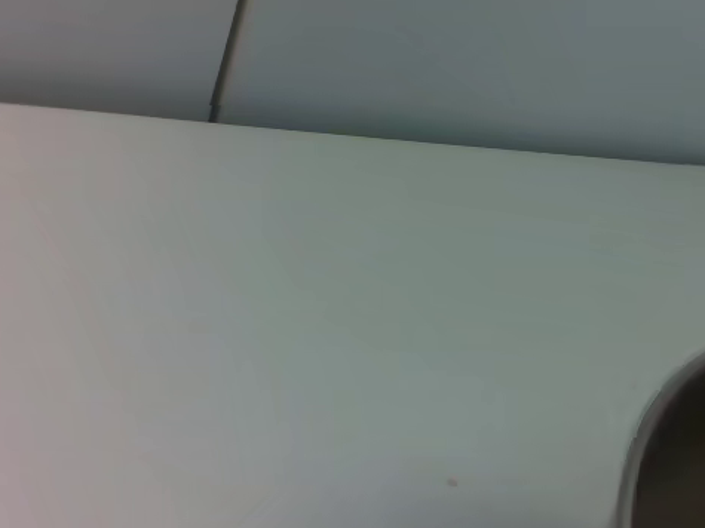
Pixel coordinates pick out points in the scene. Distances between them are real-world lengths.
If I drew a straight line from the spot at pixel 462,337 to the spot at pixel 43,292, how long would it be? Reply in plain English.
0.158 m or so.
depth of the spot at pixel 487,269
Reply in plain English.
Approximately 0.404 m.
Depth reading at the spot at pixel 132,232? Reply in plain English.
Estimated at 0.345 m.
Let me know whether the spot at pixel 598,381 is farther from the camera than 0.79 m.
no
